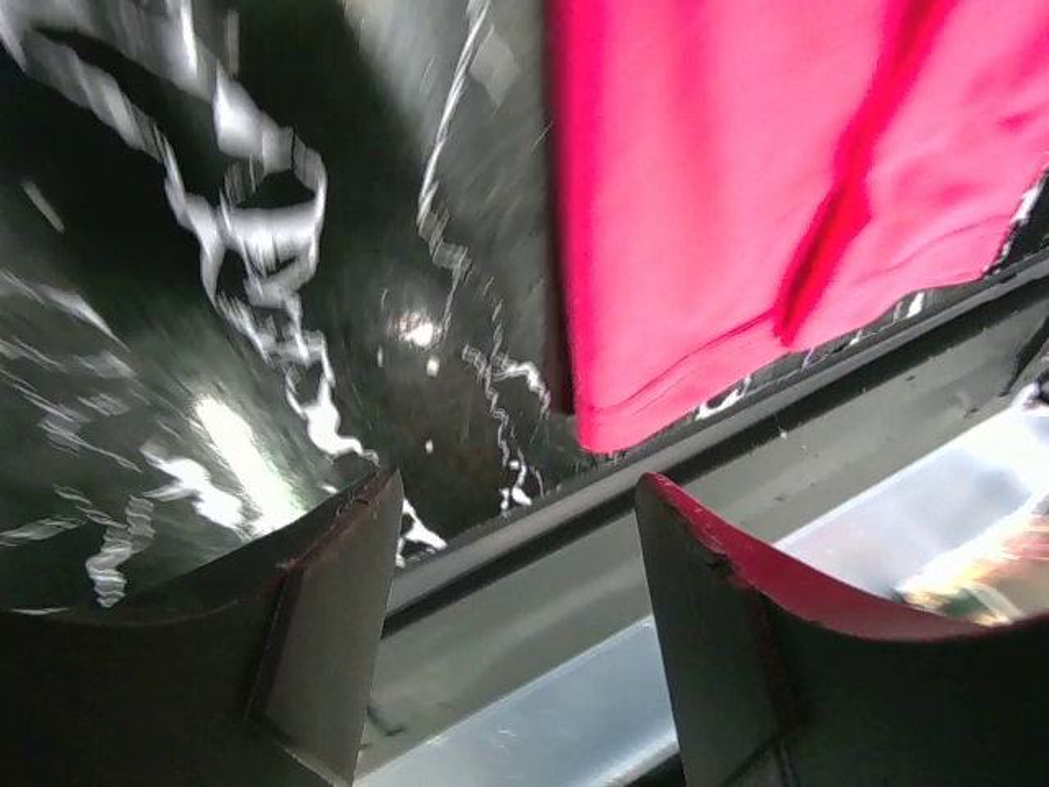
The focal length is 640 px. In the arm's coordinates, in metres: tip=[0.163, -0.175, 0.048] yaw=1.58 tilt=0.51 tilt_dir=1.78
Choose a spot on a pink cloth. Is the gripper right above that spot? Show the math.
Pink cloth: pixel (781, 168)
Spot straight below the gripper: (451, 384)
Gap right in the picture ~ 0.093 m
Gap up in the picture ~ 0.046 m
Picture right, in the arm's axes = (cos(yaw), sin(yaw)) = (cos(1.58), sin(1.58)) = (-0.009, 1.000)
Picture up, in the arm's axes = (-sin(yaw), cos(yaw)) = (-1.000, -0.009)
Move = gap right * picture right + gap up * picture up = 0.093 * (-0.009, 1.000) + 0.046 * (-1.000, -0.009) = (-0.047, 0.093) m
New position = tip + move = (0.163, -0.175) + (-0.047, 0.093) = (0.116, -0.082) m
Distance to move = sqrt((-0.047)**2 + 0.093**2) = 0.104 m
Lined up (within 0.02 m)? 0.104 >= 0.02, so no
